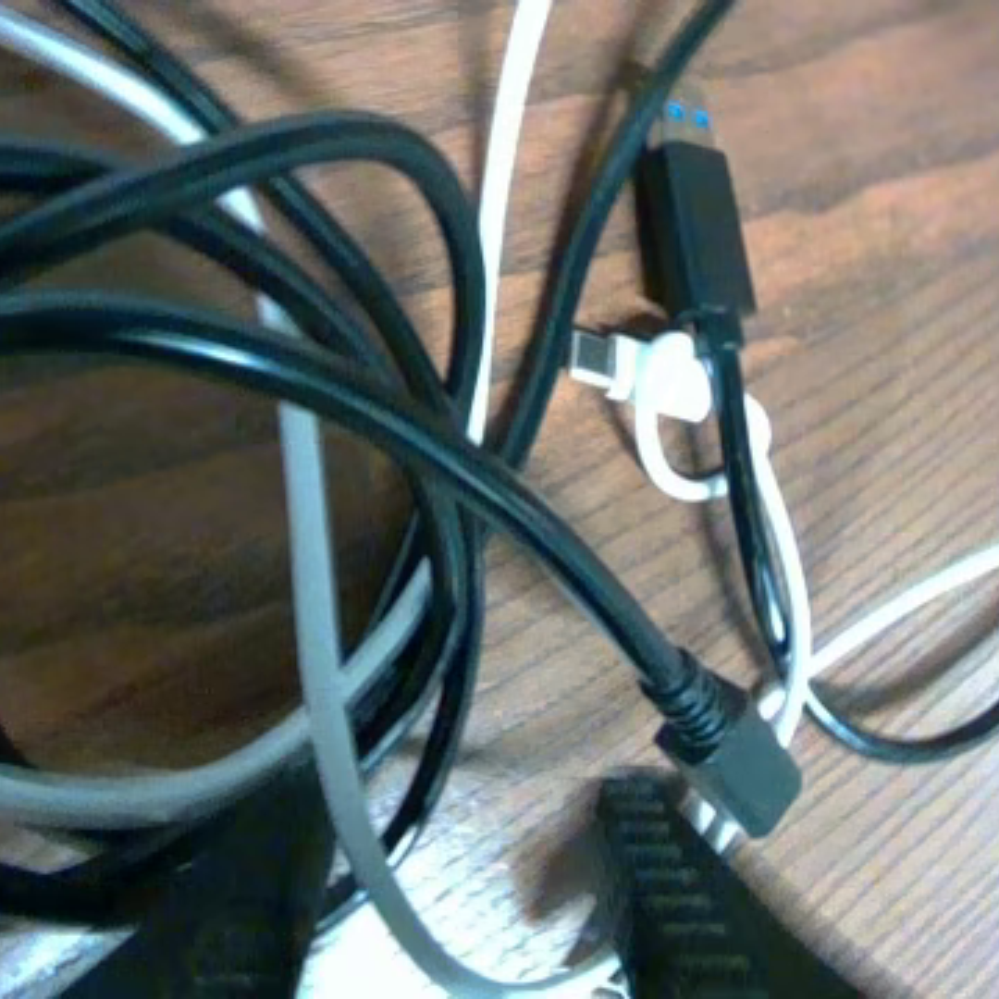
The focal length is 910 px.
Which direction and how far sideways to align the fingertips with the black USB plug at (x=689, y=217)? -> I'd say 35 mm to the right.
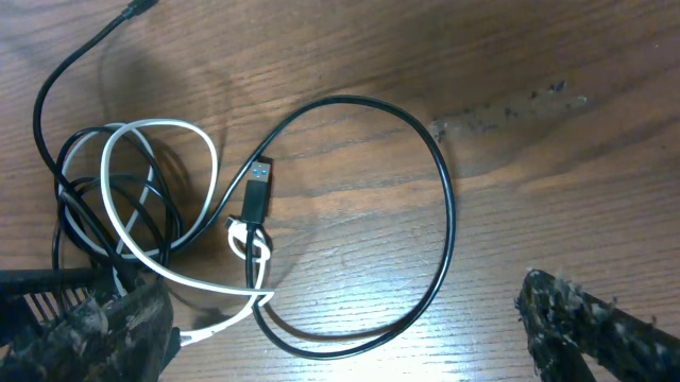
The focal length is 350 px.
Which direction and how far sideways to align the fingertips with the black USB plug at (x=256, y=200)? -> I'd say 53 mm to the left.
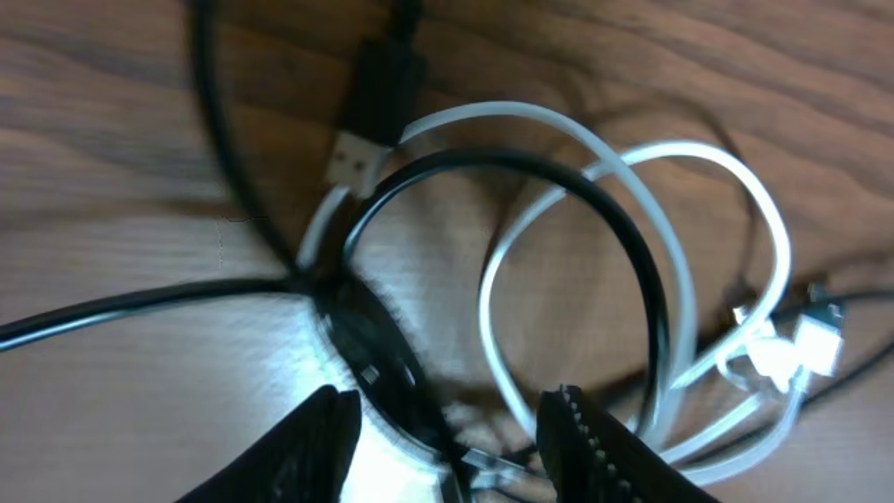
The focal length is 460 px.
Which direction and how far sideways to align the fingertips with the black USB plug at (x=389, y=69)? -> I'd say 13 mm to the left.
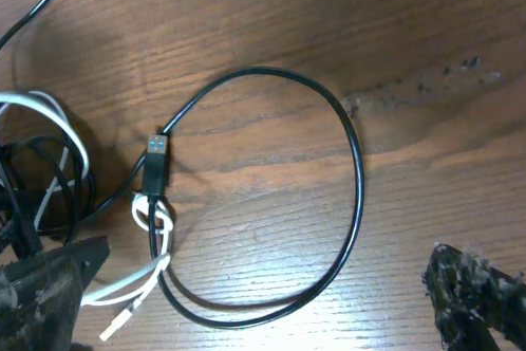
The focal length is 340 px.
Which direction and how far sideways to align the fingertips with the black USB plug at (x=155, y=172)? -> I'd say 60 mm to the left.
